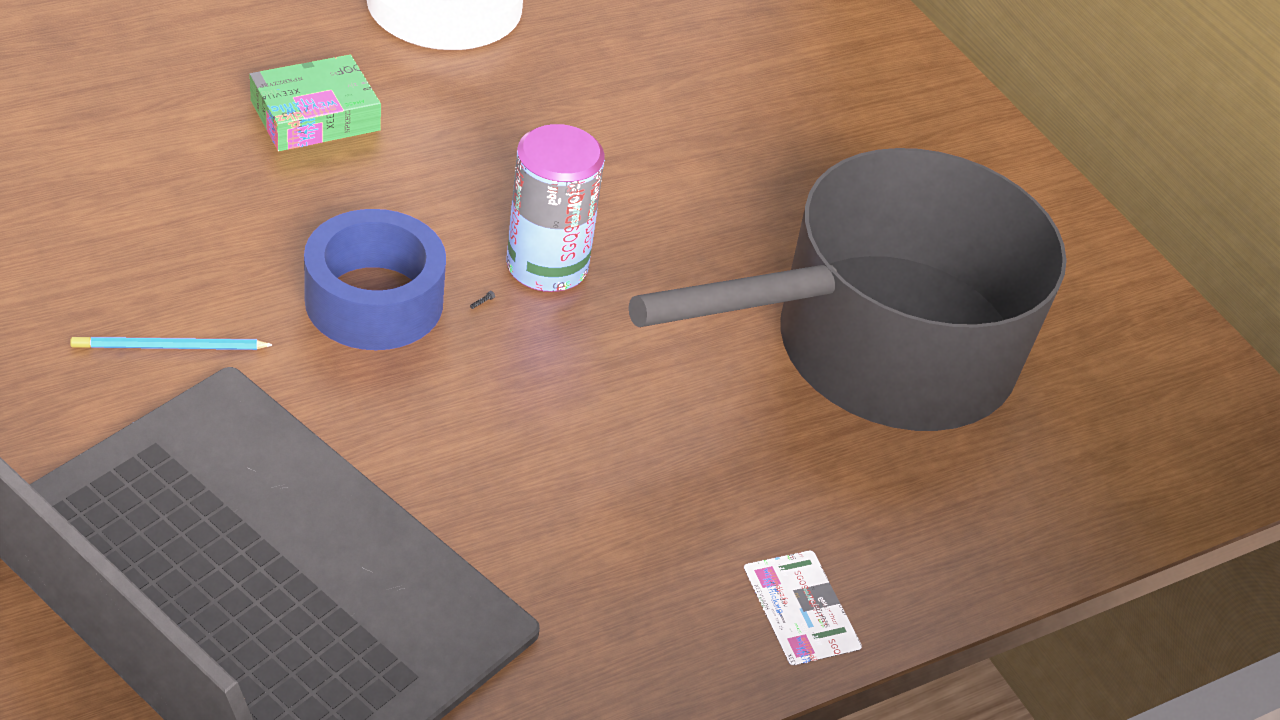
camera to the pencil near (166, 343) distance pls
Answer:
4.2 ft from the camera.
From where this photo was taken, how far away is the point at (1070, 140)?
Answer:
5.4 ft.
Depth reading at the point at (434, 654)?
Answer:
Somewhere near 3.6 ft.
